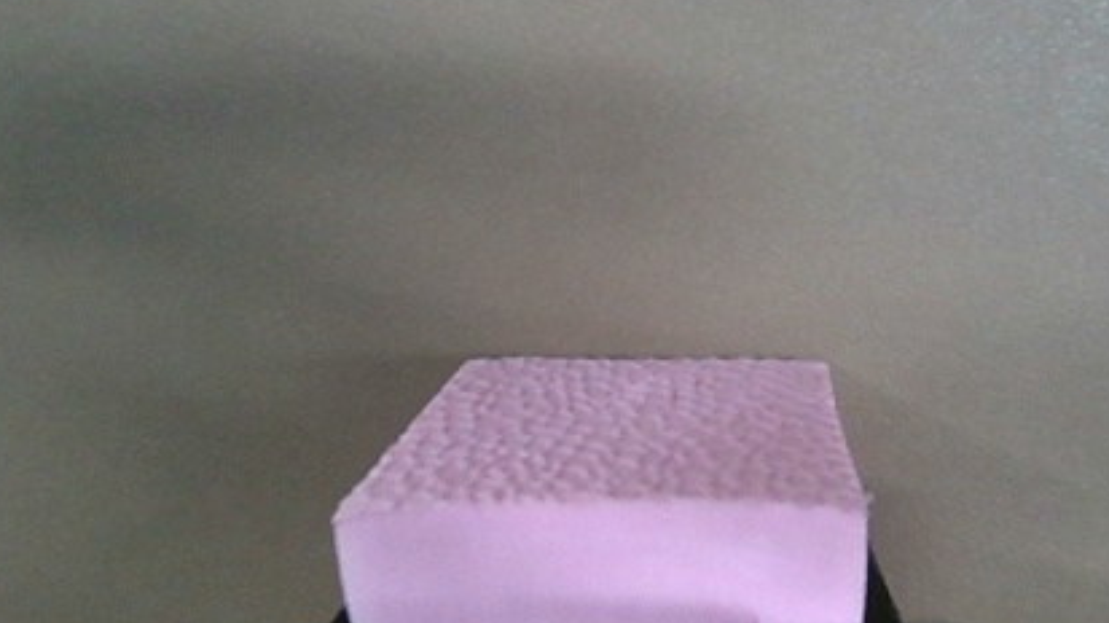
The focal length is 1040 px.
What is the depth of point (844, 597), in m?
0.11
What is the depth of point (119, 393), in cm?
17.8
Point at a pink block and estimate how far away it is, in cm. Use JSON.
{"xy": [602, 559], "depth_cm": 11.2}
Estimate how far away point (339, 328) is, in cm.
17.5
